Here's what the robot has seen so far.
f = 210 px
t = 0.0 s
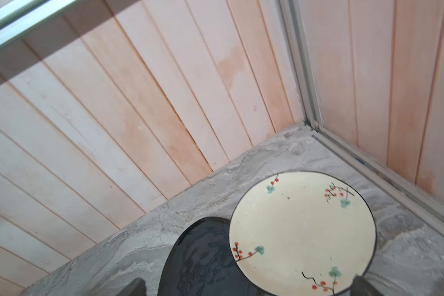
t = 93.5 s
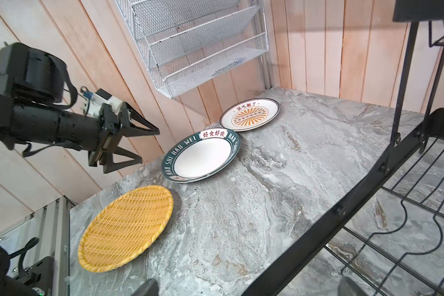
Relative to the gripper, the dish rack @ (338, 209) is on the right.
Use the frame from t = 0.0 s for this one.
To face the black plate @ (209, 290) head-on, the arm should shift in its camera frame down.
